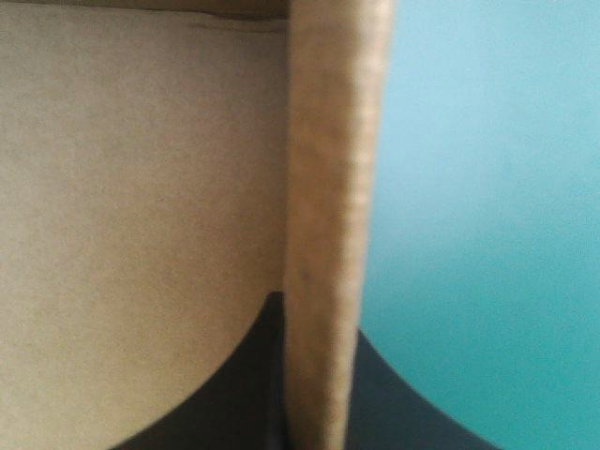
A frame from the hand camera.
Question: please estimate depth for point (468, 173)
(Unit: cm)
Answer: 16

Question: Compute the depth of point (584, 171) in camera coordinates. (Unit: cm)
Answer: 17

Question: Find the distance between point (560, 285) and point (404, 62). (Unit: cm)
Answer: 10

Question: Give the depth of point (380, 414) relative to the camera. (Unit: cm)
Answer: 7

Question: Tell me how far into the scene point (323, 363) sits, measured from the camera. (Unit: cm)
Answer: 6

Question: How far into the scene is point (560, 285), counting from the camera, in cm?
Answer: 18

